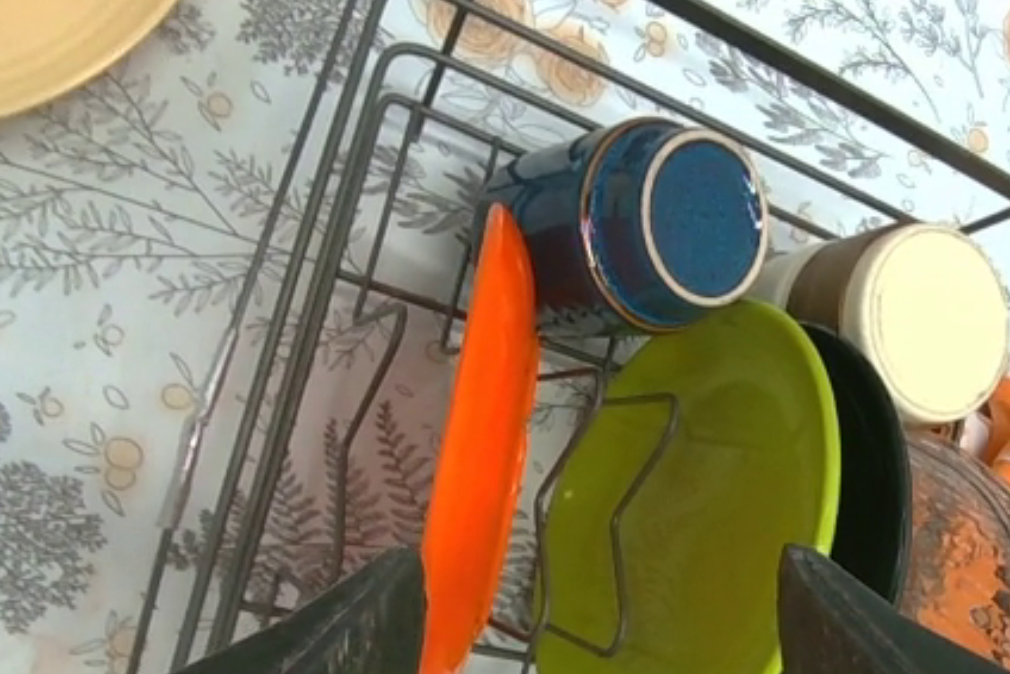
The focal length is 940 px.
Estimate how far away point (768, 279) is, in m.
0.334
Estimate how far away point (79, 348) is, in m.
0.289
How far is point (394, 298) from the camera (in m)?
0.331
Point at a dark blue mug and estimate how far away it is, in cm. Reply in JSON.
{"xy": [641, 213], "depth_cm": 25.2}
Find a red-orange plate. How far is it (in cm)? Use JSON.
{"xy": [482, 451], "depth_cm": 20.5}
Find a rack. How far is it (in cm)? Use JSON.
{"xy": [382, 115], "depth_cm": 29.9}
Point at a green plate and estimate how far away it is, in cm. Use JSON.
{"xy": [742, 487], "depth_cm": 25.5}
